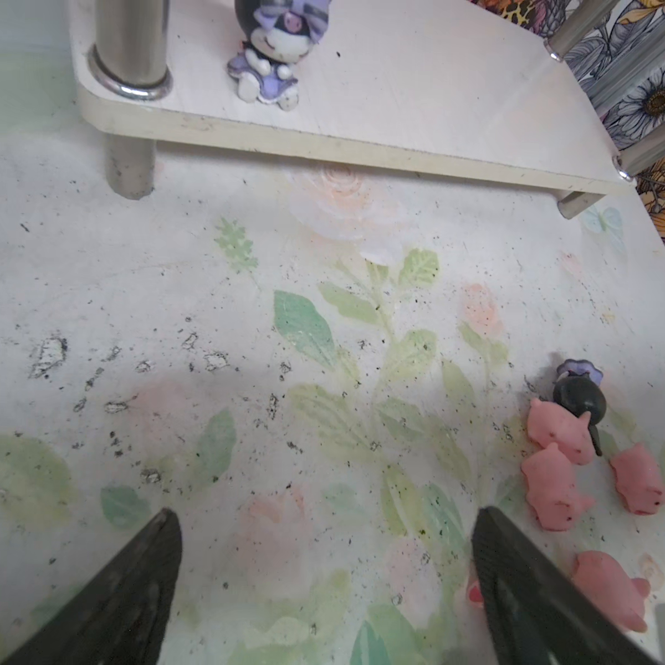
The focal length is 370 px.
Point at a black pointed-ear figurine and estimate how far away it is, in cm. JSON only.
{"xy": [578, 395], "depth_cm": 27.4}
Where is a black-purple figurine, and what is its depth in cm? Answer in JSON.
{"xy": [283, 26], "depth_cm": 15.1}
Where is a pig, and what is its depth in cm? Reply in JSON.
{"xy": [638, 476], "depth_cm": 28.8}
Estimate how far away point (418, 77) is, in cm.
26.4
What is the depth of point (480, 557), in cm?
9.8
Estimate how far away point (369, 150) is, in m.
0.214
